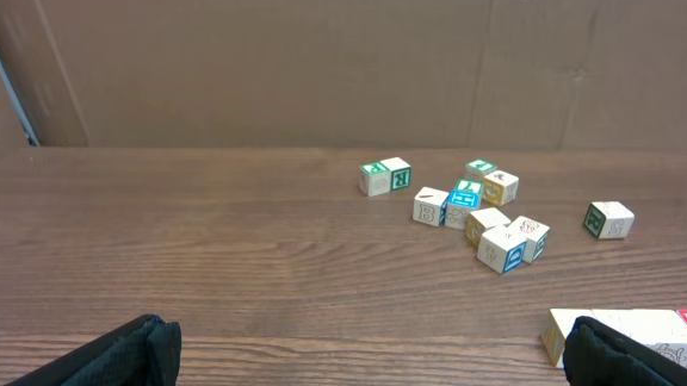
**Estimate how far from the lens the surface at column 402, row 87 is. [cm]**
58.0 centimeters.

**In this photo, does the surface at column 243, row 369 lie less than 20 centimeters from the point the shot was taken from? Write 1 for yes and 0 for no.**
0

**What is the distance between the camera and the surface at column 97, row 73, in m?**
0.621 meters.

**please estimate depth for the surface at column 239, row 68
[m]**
0.593 meters.

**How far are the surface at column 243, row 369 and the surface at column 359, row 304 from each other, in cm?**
10.3 centimeters.

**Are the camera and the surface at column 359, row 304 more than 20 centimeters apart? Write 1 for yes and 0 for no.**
1

